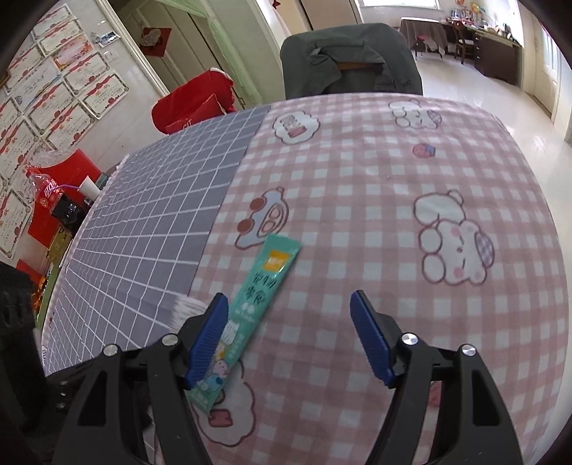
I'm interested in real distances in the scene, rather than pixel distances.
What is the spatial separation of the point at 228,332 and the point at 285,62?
899 millimetres

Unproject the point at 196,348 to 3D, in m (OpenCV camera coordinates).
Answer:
(-0.035, 0.041, 0.072)

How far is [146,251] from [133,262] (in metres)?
0.03

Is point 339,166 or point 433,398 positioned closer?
point 433,398

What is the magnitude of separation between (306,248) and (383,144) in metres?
0.14

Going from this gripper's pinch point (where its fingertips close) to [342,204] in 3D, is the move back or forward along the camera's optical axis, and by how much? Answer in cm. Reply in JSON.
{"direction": "forward", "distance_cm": 4.3}

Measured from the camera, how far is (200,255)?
0.654ft

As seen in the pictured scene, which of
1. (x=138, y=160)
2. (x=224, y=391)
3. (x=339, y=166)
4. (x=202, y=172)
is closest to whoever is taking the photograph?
(x=224, y=391)

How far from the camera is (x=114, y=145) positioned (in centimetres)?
81.4

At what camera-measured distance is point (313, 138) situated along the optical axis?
23.4 cm

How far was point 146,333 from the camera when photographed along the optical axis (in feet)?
0.57

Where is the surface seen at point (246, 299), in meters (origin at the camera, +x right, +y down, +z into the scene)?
(-0.030, 0.044, 0.156)

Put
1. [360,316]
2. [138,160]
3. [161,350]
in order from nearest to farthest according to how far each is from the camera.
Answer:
1. [161,350]
2. [360,316]
3. [138,160]

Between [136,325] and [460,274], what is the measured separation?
29.6 centimetres

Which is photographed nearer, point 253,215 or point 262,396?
point 262,396

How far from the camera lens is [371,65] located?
1.834ft

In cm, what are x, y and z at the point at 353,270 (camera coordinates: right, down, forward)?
(4.4, 2.1, 14.1)

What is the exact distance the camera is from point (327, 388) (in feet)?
0.35

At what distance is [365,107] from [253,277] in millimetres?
253

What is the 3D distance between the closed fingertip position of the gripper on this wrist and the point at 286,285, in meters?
0.02

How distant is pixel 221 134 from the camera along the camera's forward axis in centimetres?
33.6

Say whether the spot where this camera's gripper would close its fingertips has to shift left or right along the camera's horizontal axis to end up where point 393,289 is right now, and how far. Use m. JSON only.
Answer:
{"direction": "right", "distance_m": 0.066}

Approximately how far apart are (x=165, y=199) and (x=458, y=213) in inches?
13.85

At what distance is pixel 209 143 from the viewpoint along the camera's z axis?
333 millimetres

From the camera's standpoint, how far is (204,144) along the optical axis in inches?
13.37

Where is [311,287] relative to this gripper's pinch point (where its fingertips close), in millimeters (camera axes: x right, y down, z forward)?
(15, -5, 17)
